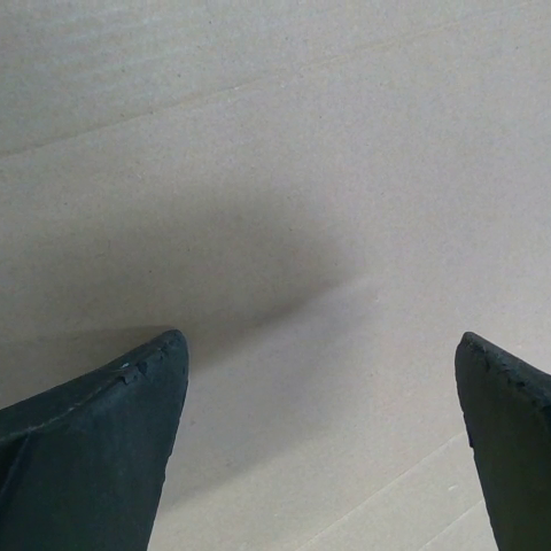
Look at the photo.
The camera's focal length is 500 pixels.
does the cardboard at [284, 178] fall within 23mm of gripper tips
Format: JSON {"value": false}
